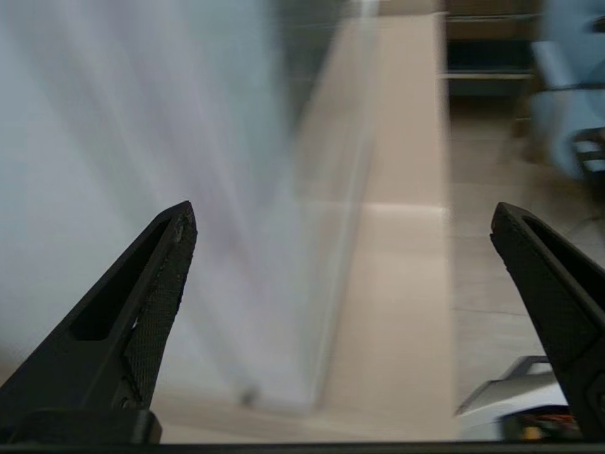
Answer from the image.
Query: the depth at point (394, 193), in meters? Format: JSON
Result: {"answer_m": 0.484}
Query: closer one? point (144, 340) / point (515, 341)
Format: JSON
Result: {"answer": "point (144, 340)"}
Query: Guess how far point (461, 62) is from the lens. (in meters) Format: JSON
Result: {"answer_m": 2.254}
